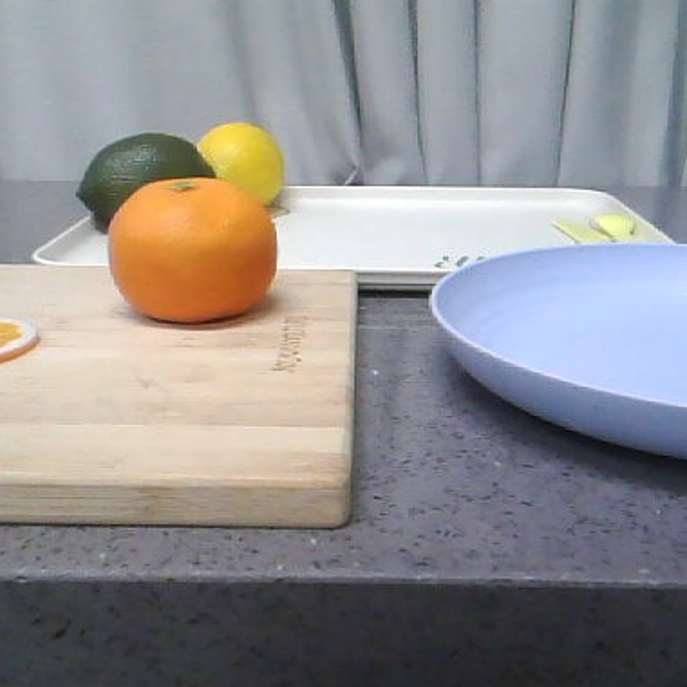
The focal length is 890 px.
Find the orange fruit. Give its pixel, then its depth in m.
(183, 250), 0.362 m
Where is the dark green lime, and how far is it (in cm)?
(125, 165), 58.4 cm
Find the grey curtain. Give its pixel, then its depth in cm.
(349, 93), 79.9 cm
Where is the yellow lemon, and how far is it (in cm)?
(239, 154), 63.8 cm
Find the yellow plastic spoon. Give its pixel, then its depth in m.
(615, 226), 0.601 m
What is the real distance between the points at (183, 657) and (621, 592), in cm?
12.4
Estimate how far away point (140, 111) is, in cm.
81.0
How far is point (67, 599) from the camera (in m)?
0.247
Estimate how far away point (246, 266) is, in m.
0.378
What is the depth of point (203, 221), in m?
0.367
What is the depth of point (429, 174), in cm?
82.5
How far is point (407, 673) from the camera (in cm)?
25.5
